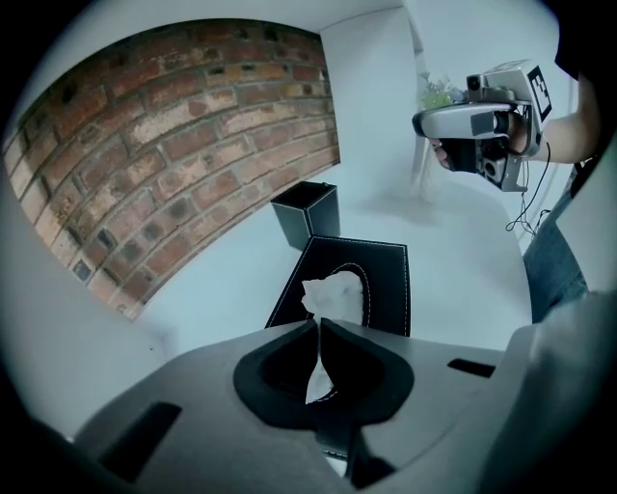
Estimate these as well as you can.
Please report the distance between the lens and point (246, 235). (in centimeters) 29.2 cm
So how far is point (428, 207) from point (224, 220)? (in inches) 21.0 in
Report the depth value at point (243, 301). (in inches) 8.9 in
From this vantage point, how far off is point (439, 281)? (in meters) 0.204 m
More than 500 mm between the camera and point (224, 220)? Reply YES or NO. NO
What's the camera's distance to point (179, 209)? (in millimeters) 236 mm
